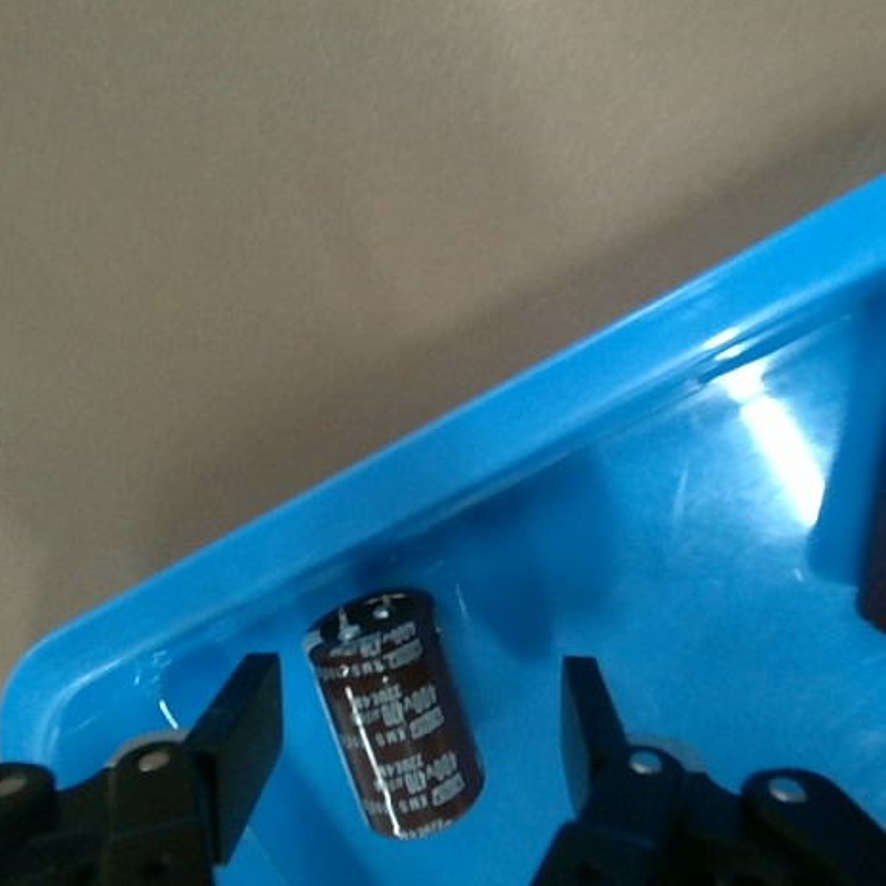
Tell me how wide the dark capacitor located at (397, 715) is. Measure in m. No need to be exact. About 0.03 m, judging by the image.
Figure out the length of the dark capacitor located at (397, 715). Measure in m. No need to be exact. Roughly 0.05 m at its longest.
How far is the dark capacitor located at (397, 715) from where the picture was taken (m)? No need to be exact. I'd estimate 0.15 m.
